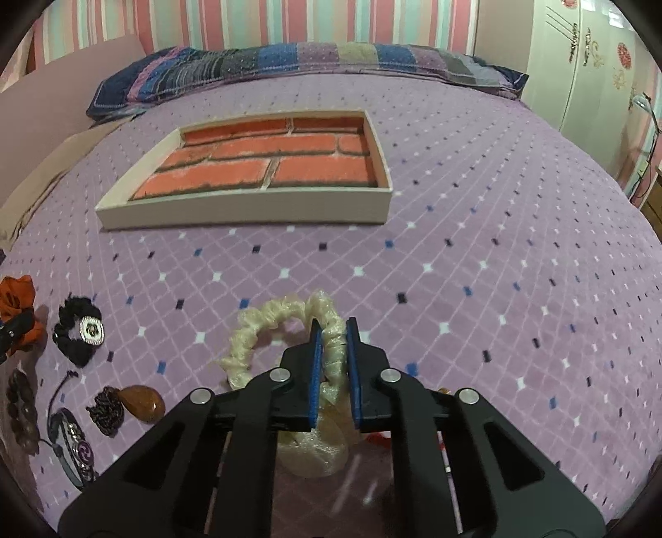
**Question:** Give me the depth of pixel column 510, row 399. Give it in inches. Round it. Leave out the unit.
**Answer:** 5

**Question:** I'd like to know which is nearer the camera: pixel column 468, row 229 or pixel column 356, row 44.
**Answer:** pixel column 468, row 229

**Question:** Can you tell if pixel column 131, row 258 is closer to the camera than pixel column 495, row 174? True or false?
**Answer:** True.

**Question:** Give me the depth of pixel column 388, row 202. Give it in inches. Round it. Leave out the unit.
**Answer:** 8

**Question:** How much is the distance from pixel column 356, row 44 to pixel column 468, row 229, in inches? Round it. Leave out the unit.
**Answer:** 42

